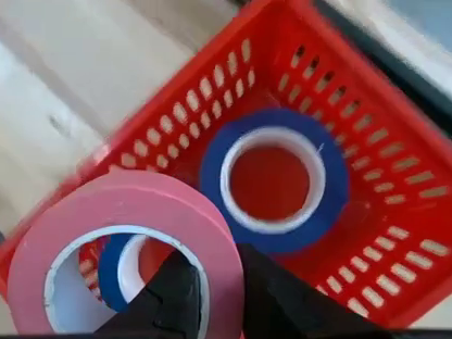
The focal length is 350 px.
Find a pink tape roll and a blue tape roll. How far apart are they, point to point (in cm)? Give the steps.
Pink tape roll: pixel (133, 201), depth: about 8.8 cm
Blue tape roll: pixel (283, 242), depth: about 13.9 cm
Offset in the image plane: about 5.5 cm
Depth offset = 13.9 - 8.8 = 5.1 cm
Distance = sqrt(offset in the image plane^2 + depth offset^2) = sqrt(5.5^2 + 5.1^2) = 7.5 cm
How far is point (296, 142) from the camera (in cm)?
14.1
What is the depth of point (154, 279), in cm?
8.0
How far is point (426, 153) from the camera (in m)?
0.114
